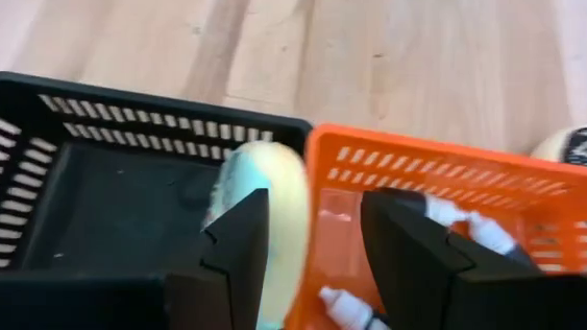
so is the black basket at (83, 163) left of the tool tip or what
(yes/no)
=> yes
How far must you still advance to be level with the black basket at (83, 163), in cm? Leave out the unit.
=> 8.3
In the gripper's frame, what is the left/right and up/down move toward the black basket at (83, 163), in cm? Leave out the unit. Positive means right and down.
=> (-12.5, 2.2)
